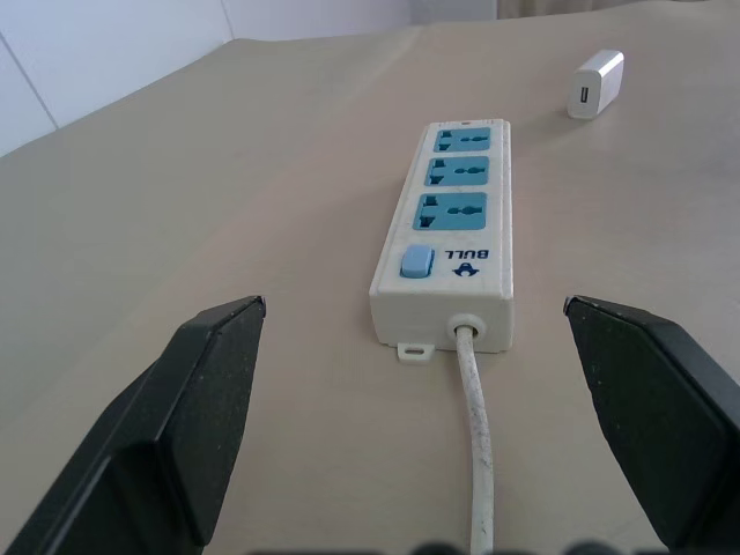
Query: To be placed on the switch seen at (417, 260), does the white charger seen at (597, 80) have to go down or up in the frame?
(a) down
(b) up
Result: a
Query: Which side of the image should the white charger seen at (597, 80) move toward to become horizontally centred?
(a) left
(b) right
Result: a
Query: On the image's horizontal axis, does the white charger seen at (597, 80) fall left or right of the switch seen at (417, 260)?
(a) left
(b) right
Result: b
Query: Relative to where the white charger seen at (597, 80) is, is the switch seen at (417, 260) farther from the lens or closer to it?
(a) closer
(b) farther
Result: a
